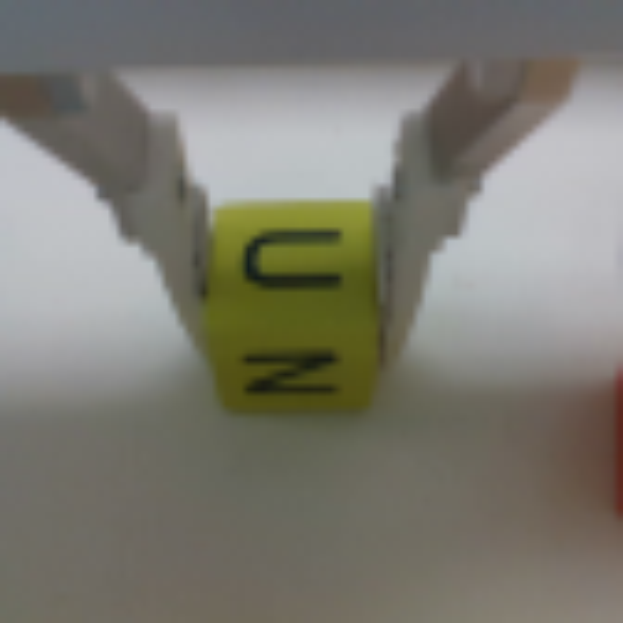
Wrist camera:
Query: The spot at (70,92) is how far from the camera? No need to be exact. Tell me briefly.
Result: Its depth is about 12 cm.
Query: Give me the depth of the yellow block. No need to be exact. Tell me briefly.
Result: Around 16 cm.
